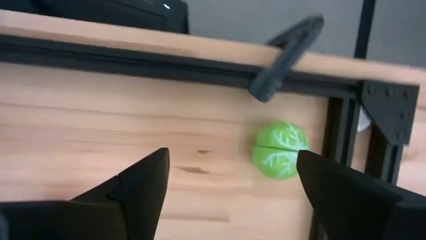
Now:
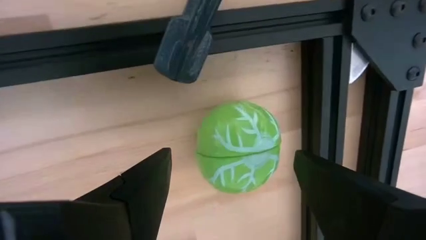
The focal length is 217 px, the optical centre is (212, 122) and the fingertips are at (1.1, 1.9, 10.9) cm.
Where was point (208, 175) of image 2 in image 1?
[261, 157]
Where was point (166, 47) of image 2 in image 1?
[259, 80]
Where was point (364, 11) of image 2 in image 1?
[370, 88]
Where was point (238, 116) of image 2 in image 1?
[288, 127]
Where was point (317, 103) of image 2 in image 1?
[335, 139]
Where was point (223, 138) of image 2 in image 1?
[277, 136]
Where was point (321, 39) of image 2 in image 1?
[342, 98]
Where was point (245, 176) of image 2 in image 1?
[285, 163]
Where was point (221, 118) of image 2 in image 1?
[278, 126]
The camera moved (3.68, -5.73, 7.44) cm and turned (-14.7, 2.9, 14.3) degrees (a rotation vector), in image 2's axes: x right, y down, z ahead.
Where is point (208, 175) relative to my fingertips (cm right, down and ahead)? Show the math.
Match in image 1: (261, 157)
Lens distortion: small
Corrected for the turn = (261, 157) rotated by (14.7, -2.9, -14.3) degrees = (250, 90)
Shift in y = 90 − 175 = -85 px
Pixels from centre = 90 − 122 = -32 px
Depth = (focal length × move down − pixels from centre × move ahead) ÷ shift = (217 × (-5.73) − (-32) × 7.44) ÷ (-85) = (-1243.41 − (-238.08)) ÷ (-85) = -1005.33 ÷ (-85) = 11.8 cm
Right of the camera = (x − centre x) × depth ÷ focal length = (208 − 212) × 11.8 ÷ 217 = -0.2 cm
Down from the camera = (y − centre y) × depth ÷ focal length = (175 − 122) × 11.8 ÷ 217 = 2.9 cm
Offset = (right, down, depth) − fingertips = (-0.2, 2.9, 11.8) − (1.1, 1.9, 10.9) = (-1.3, 1.0, 0.9) cm
Would the fingertips close on that exact spot? maybe
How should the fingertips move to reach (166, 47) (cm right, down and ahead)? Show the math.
Match in image 1: (259, 80)
Lens distortion: small
Corrected for the turn = (259, 80) rotated by (14.7, -2.9, -14.3) degrees = (231, 9)
Shift in x = 231 − 166 = 65 px
Pixels from centre = 231 − 212 = 19 px
Depth = (focal length × move right − pixels from centre × move ahead) ÷ shift = (217 × 3.68 − 19 × 7.44) ÷ 65 = (798.56 − 141.36) ÷ 65 = 657.2 ÷ 65 = 10.1 cm
Right of the camera = (x − centre x) × depth ÷ focal length = (166 − 212) × 10.1 ÷ 217 = -2.1 cm
Down from the camera = (y − centre y) × depth ÷ focal length = (47 − 122) × 10.1 ÷ 217 = -3.5 cm
Offset = (right, down, depth) − fingertips = (-2.1, -3.5, 10.1) − (1.1, 1.9, 10.9) = (-3.2, -5.4, -0.8) cm
Would the fingertips close on that exact spot? no
